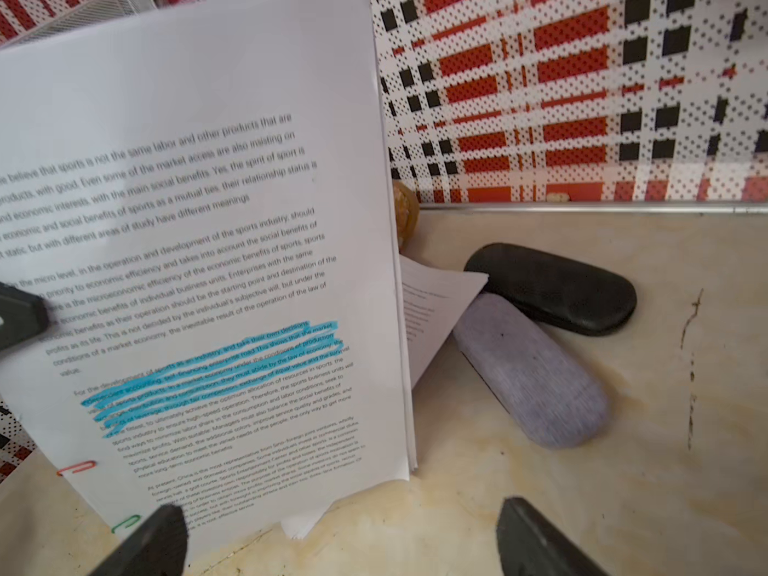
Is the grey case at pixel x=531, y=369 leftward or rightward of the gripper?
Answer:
right
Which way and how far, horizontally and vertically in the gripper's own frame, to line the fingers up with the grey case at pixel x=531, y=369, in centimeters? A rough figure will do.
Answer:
right 15 and down 8
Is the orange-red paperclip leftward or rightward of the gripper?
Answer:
left
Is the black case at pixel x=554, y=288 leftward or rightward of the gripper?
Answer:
right
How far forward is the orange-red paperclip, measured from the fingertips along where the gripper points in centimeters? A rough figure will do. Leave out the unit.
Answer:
9
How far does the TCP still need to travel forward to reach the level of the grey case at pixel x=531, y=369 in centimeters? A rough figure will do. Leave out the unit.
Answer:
19
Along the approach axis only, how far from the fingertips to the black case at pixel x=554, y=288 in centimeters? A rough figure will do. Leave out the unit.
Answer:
26
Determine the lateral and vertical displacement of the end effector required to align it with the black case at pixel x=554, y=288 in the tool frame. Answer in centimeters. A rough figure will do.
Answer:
right 20 and down 4
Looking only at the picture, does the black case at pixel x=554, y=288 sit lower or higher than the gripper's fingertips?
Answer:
higher
